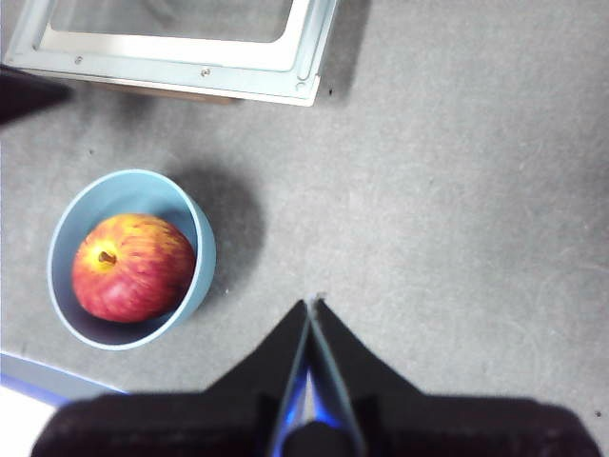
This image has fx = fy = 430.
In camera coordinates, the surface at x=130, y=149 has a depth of 378 mm.
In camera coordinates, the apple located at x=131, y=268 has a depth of 278 mm.
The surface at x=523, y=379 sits 262 mm from the camera.
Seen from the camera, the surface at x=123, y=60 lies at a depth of 351 mm.
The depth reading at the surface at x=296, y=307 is 121 mm.
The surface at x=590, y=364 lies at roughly 253 mm from the camera.
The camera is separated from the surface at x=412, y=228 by 297 mm.
